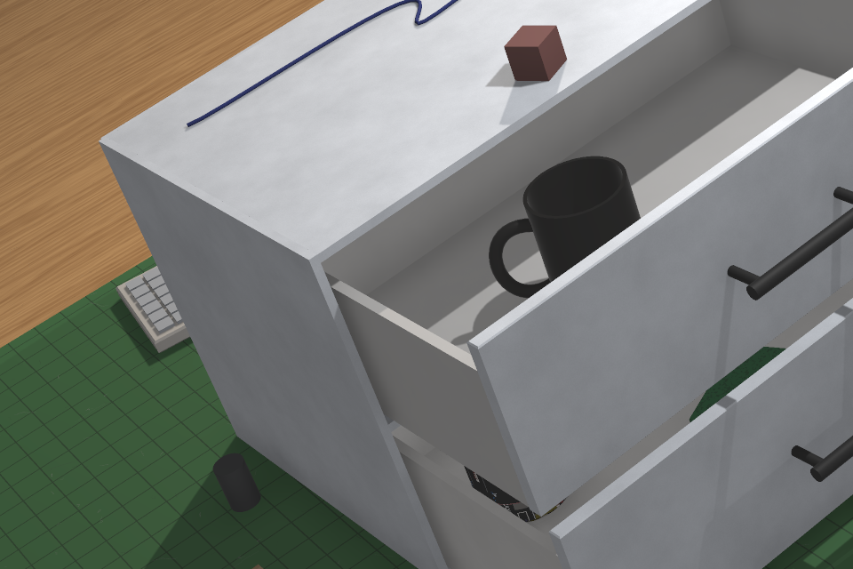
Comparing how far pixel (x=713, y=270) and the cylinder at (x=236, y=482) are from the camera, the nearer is pixel (x=713, y=270).
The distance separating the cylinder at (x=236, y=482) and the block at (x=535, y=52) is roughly 0.45 m.
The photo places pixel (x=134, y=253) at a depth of 3.81 m.
